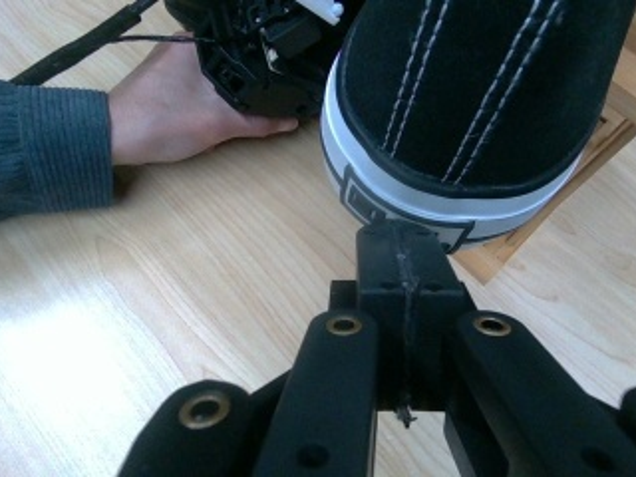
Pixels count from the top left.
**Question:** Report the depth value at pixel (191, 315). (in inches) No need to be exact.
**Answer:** Roughly 12 in from the viewpoint.

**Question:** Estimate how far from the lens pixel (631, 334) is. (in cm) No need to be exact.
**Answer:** Its depth is about 31 cm.

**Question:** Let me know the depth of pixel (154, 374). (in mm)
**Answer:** About 292 mm from the camera.

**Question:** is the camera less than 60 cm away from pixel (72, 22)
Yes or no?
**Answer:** Yes

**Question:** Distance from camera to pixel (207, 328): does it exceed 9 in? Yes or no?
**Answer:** Yes

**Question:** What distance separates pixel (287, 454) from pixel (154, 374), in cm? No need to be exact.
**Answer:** Roughly 27 cm in a straight line.

